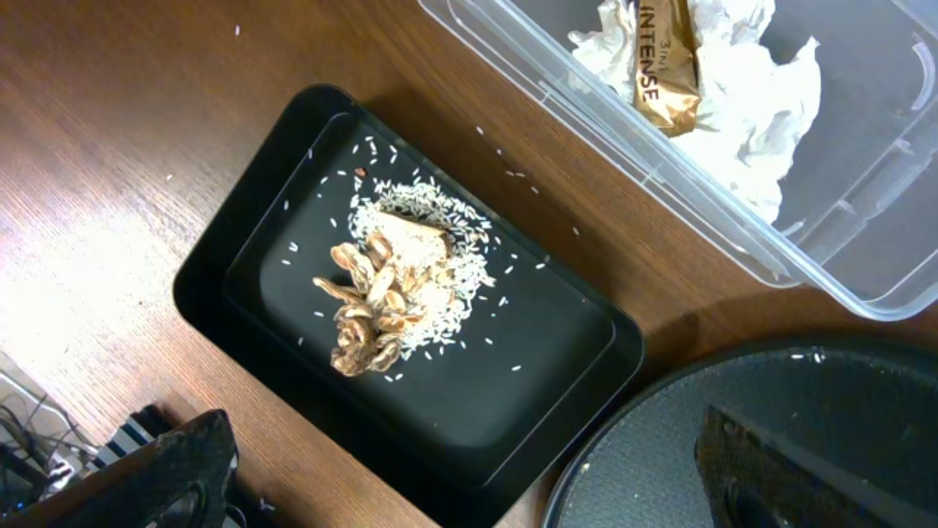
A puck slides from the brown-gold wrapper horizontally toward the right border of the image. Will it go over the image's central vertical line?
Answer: no
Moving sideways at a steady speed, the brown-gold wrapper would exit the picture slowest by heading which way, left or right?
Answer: left
